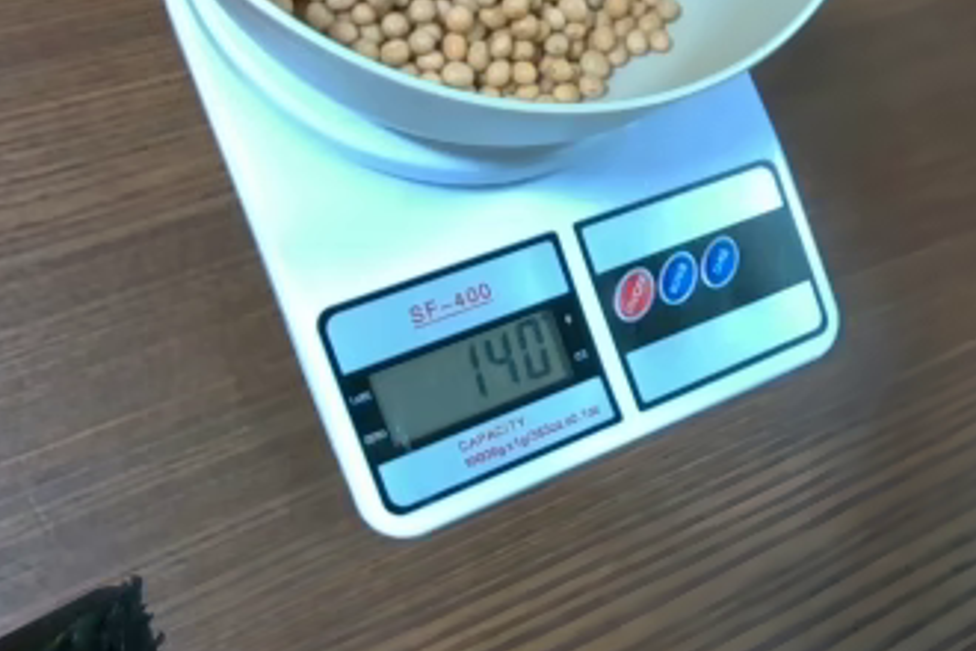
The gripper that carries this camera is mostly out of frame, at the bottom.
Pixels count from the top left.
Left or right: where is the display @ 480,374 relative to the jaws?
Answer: left
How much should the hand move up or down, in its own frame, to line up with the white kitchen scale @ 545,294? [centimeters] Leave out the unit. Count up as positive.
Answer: -4
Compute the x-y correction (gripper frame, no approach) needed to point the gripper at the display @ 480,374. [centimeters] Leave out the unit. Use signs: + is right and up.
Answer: (-4, -6)
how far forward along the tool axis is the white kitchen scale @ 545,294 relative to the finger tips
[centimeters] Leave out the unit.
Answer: 17
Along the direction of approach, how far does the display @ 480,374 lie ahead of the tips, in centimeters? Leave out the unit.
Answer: 15
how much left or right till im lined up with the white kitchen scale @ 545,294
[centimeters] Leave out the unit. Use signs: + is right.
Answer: -2
